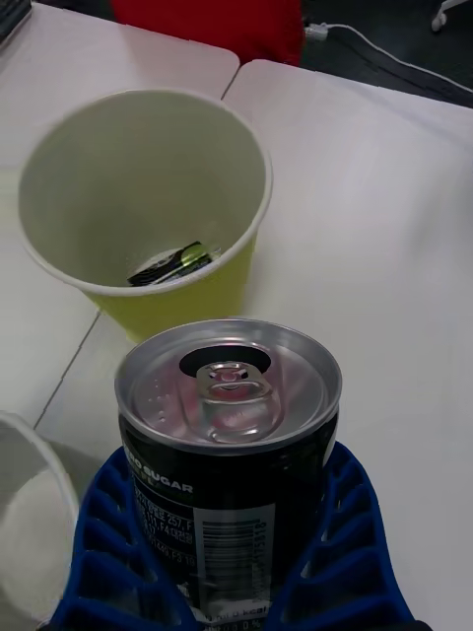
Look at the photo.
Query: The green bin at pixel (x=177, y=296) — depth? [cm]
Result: 28.9
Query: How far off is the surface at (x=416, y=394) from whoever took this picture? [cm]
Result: 45.9
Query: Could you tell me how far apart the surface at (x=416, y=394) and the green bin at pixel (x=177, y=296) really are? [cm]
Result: 32.7
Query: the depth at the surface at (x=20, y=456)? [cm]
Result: 36.4
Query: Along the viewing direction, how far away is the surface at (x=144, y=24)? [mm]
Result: 721
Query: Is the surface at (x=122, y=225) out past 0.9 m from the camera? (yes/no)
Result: No
